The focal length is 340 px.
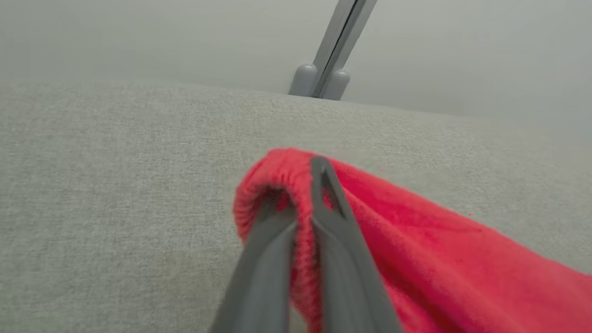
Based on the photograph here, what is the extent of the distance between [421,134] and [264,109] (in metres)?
0.162

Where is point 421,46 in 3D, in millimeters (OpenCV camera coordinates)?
(243, -234, 628)

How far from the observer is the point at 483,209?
28.2 centimetres

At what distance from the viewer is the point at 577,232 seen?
30.3 centimetres

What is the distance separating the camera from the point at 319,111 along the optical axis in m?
0.320

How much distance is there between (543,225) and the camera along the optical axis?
0.294 meters

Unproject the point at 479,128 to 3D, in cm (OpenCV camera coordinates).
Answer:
(21.9, -4.5, 38.9)

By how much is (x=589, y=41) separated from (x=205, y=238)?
899 mm

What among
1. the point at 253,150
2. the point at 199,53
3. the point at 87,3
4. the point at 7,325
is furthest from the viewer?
the point at 199,53

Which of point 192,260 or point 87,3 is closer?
point 192,260

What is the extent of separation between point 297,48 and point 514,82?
527 mm

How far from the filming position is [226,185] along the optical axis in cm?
22.6

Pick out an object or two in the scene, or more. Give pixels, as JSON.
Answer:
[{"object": "garment", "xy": [494, 278]}]

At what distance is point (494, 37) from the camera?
0.634 m

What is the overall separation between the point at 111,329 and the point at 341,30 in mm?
551

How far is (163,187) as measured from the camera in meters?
0.213

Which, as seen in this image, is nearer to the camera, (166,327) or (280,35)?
(166,327)

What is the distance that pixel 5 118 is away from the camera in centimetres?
21.6
